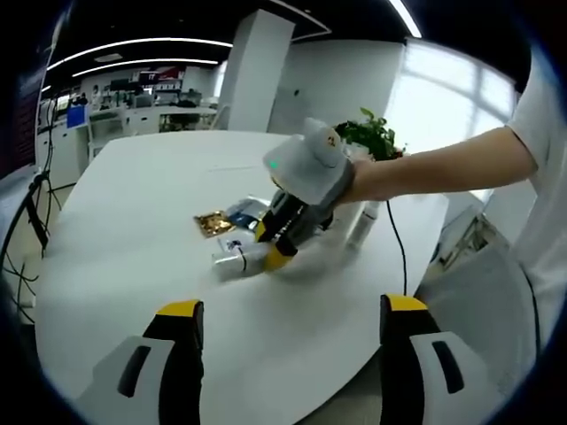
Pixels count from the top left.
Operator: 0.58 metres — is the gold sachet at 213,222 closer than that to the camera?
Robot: yep
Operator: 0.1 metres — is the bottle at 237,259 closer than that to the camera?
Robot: nope
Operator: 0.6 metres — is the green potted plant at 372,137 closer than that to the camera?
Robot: nope
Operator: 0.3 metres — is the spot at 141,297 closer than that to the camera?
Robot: yep
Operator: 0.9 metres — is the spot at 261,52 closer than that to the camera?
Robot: nope
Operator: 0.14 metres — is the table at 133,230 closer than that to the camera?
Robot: nope
